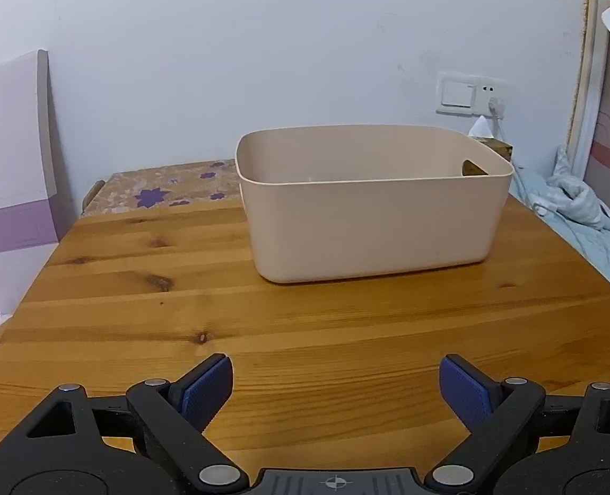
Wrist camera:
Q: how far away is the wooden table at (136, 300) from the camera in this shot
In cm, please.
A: Roughly 39 cm from the viewpoint.
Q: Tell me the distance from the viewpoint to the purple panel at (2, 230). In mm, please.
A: 640 mm.
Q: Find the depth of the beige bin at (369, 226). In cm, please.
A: The beige bin at (369, 226) sits about 36 cm away.
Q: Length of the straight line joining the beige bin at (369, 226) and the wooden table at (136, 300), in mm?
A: That's roughly 253 mm.
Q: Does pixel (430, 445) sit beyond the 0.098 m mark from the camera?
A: Yes
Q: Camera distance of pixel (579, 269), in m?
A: The camera is 0.42 m from pixel (579, 269).
